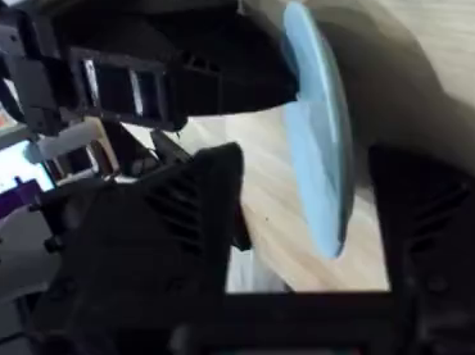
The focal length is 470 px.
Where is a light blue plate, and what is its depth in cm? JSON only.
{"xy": [312, 57], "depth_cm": 18.2}
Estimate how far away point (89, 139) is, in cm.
144.8
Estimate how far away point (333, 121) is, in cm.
16.5
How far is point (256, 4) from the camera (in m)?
0.259
